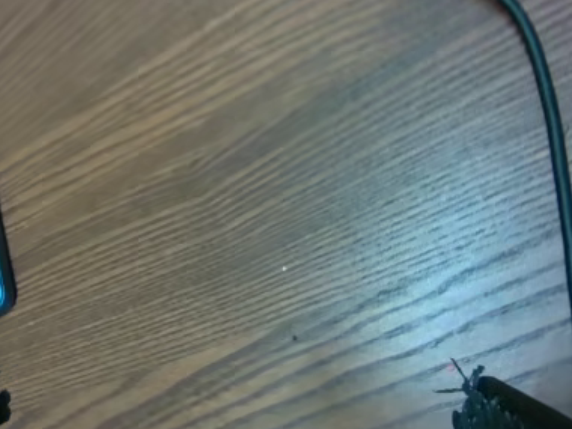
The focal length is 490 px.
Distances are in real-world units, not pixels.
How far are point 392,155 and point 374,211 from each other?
2.4 centimetres

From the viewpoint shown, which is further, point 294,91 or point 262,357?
point 294,91

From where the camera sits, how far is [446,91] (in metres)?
0.200

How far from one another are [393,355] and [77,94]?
0.776 ft

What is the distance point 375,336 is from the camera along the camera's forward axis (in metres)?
0.188

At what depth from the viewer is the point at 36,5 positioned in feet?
1.089

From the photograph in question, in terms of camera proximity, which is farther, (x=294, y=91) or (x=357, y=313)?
(x=294, y=91)

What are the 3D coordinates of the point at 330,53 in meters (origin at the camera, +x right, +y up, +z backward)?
(0.019, 0.072, -0.225)

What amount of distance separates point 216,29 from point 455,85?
0.416 feet

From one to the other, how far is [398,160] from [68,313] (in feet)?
0.609

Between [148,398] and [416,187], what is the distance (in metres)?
0.151

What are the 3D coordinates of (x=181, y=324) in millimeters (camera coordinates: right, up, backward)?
(-49, -51, -223)

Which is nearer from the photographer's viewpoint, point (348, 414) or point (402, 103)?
point (348, 414)

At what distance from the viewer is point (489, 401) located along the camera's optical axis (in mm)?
91

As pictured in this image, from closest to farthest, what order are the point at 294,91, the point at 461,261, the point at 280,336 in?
the point at 461,261 → the point at 280,336 → the point at 294,91

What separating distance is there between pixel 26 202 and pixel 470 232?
0.823 feet

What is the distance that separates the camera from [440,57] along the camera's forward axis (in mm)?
204

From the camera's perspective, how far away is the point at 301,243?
20.9 centimetres

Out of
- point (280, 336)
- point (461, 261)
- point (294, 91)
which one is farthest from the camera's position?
point (294, 91)

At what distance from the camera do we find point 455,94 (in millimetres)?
198

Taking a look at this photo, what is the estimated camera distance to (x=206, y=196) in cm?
23.4

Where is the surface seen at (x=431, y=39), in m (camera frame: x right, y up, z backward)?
(0.058, 0.071, -0.207)

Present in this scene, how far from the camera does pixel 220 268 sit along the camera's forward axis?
0.222 meters
